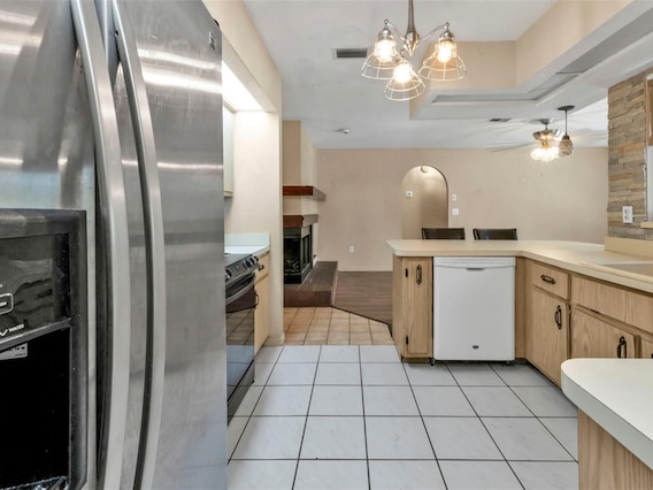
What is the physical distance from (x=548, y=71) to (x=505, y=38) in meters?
0.47

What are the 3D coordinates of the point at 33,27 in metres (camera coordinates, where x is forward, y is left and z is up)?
(0.45, 0.34, 0.25)

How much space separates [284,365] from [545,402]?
1.74 metres

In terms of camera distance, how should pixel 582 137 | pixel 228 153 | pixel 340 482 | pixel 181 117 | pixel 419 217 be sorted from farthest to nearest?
1. pixel 419 217
2. pixel 582 137
3. pixel 228 153
4. pixel 340 482
5. pixel 181 117

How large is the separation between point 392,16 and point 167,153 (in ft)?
7.49

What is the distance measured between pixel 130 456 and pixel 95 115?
493 millimetres

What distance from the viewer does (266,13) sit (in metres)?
2.43

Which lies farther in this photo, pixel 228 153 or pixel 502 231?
pixel 502 231

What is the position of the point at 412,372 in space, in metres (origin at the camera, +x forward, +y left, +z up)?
(2.66, -0.62, -0.91)

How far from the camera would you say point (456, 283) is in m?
2.65

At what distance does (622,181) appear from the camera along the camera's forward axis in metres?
2.54

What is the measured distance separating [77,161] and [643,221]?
3.04m

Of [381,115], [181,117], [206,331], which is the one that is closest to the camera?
[181,117]

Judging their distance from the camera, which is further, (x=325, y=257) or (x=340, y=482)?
(x=325, y=257)

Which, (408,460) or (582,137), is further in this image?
(582,137)

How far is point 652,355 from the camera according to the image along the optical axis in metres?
1.48

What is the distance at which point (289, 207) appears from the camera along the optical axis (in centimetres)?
496

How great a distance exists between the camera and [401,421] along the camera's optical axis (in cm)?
202

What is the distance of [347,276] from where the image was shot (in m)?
6.57

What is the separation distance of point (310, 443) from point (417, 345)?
120 centimetres

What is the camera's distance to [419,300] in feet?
8.97

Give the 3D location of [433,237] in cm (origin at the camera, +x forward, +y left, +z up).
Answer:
(400, -116, 8)

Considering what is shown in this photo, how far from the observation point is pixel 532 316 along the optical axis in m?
2.55
